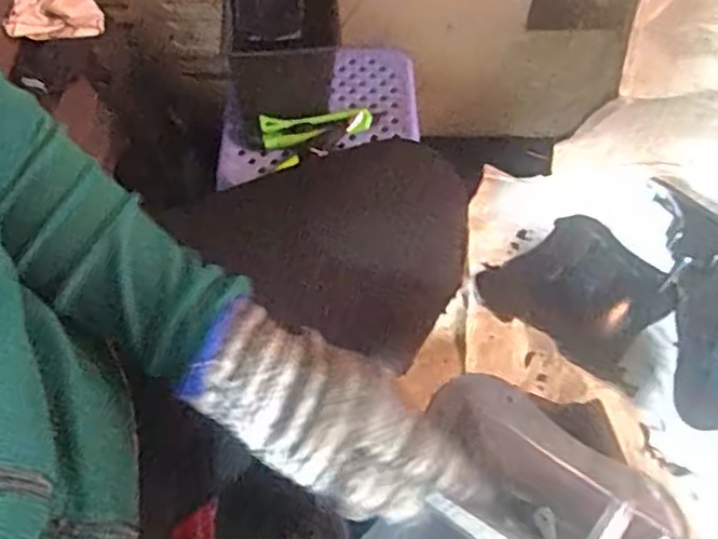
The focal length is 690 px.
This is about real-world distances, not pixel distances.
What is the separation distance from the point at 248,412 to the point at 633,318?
0.712 m

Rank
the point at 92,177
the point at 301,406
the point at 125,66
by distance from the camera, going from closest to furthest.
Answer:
the point at 301,406 → the point at 92,177 → the point at 125,66

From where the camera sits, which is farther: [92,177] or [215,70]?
[215,70]

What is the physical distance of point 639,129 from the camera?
3.312 ft

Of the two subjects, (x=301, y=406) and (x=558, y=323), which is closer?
(x=301, y=406)

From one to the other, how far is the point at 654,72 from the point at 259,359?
0.739 meters

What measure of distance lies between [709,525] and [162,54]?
87.1 centimetres

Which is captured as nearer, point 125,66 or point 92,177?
point 92,177

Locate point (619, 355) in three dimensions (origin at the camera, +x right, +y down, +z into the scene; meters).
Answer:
(0.321, 0.101, 0.924)

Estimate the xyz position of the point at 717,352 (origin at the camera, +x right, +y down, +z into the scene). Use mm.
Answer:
(418, 91, 878)

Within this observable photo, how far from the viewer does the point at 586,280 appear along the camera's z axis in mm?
965

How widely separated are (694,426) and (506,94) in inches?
18.87

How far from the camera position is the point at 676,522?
1.586 feet

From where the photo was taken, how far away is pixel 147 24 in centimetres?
86.8

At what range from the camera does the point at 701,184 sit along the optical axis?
1.060 metres

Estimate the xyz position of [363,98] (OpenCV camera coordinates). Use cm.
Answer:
(0.3, -21.4, 84.5)

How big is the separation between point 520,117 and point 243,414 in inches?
30.77

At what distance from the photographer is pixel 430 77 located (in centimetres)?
96.6

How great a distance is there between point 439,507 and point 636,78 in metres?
0.701

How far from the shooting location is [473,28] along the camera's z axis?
891mm

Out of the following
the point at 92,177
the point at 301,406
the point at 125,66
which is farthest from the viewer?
the point at 125,66

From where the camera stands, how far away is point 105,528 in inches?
13.78

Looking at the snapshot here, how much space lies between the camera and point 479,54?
36.64 inches
